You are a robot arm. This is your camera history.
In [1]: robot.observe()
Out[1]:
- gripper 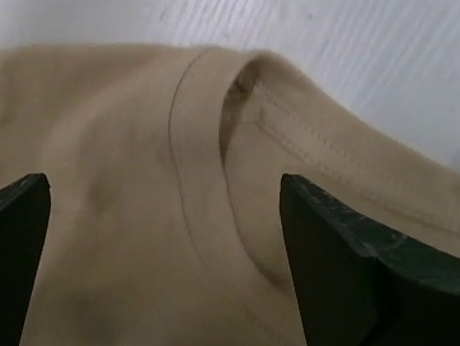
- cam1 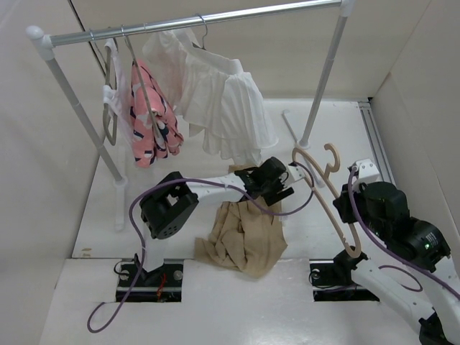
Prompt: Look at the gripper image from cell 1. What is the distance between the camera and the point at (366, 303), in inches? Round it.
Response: The camera is 3 inches from the point at (366, 303).

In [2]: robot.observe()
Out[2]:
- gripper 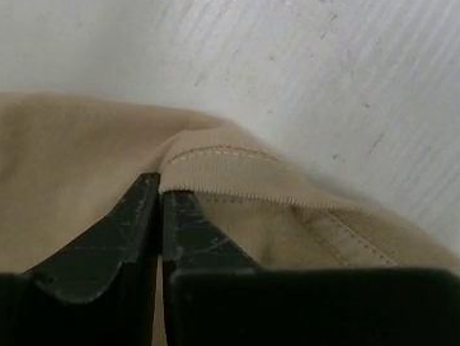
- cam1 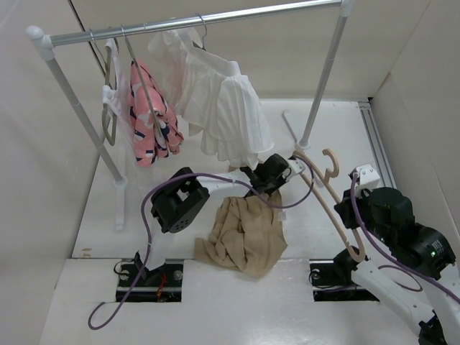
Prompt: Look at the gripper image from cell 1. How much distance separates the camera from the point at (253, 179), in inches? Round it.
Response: Estimated at 7 inches.

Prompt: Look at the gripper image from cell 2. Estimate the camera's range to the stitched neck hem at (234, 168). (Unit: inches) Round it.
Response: Its depth is about 6 inches.

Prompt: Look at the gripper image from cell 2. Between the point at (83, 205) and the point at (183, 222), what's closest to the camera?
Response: That's the point at (183, 222).

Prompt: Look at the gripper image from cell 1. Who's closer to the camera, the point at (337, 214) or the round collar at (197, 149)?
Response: The point at (337, 214).

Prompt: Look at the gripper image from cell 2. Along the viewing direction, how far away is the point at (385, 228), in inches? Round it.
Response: Depth: 6 inches.

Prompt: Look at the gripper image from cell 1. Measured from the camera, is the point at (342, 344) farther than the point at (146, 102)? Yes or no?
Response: no

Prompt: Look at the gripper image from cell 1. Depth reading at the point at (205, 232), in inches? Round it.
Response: Estimated at 7 inches.

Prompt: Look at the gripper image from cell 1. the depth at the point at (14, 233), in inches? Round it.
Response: The depth is 5 inches.

